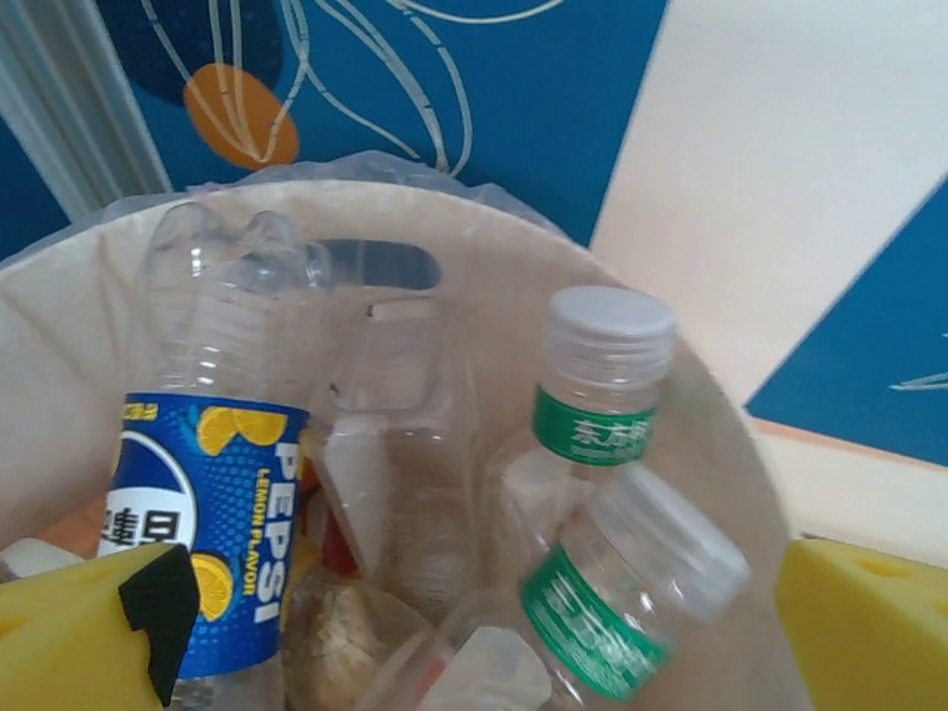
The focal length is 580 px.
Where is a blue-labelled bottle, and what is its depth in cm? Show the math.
Position in the image: (218, 374)
Edges: (119, 448), (298, 468)
Size in pixels = √((298 − 119)² + (468 − 448)²) = 180 px
Physical size ≈ 5.2 cm
Distance from the camera = focal length × physical size / size in pixels = 580 × 5.2 / 180 = 16.8 cm
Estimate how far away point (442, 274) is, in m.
0.24
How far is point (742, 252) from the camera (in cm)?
27.9
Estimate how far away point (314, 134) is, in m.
0.29
